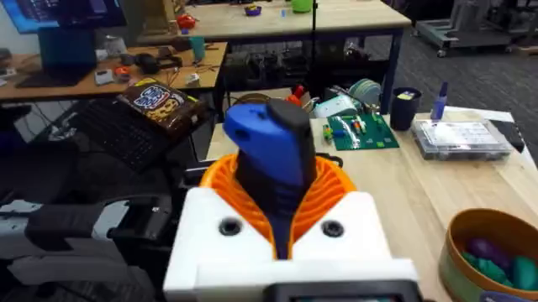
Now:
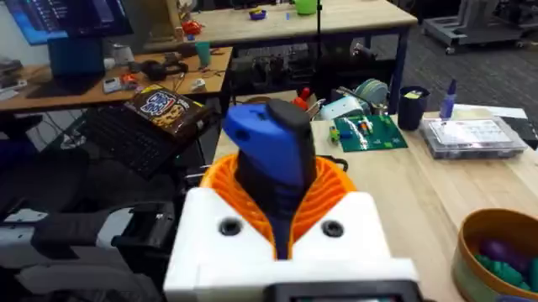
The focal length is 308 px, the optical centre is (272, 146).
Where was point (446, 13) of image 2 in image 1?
[439, 16]
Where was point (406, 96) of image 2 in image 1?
[399, 96]
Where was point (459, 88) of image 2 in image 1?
[449, 90]
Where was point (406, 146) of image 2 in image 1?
[397, 146]
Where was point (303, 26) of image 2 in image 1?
[298, 24]
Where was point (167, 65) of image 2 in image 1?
[161, 59]
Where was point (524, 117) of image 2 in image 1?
[511, 120]
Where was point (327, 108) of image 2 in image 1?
[321, 107]
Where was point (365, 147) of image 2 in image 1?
[357, 146]
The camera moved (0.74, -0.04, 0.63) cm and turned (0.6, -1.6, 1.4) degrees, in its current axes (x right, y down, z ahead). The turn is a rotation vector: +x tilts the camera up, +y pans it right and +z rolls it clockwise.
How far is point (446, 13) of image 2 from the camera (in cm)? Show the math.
In image 1: (439, 16)
Lens distortion: small
With the camera's turn undone = (439, 16) rotated by (-0.6, 1.6, -1.4) degrees = (446, 14)
Parallax in y = 14 - 13 = 1 px, too small to triangulate
Estimated depth ≈ 428.6 cm
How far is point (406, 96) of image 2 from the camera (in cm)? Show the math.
In image 1: (399, 96)
Lens distortion: small
With the camera's turn undone = (399, 96) rotated by (-0.6, 1.6, -1.4) degrees = (408, 96)
Parallax in x = 408 - 406 = 2 px, too small to triangulate
Estimated depth ≈ 82.0 cm
